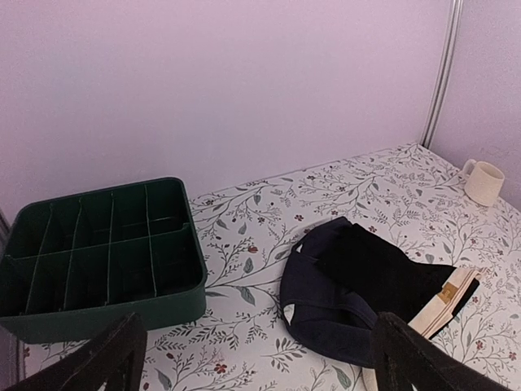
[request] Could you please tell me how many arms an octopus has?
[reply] An octopus has eight arms.
[request] Should the TCP slide left or right to align with the point at column 358, row 284? Use a full sentence.
[reply] To bring the tool in line with the point at column 358, row 284, nudge it right.
[request] I need the approach-axis distance from the fingertips to the point at column 358, row 284. Roughly is fine. Use a full sentence.
[reply] The gripper's remaining advance to be level with the point at column 358, row 284 is 0.20 metres.
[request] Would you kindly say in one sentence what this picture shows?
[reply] It shows a dark green compartment tray, a crumpled dark cloth item and a pale mug on a floral-patterned tablecloth, seen from behind a gripper.
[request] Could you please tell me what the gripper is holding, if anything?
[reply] It doesn't appear to hold anything.
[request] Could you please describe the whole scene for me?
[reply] A table covered with a white cloth with a leafy floral pattern stands in front of a plain pale wall. On it are a dark green tray divided into compartments, a crumpled dark piece of fabric with a pale band, and a light-coloured mug near the right edge. The dark fingers of a gripper show at the bottom of the view.
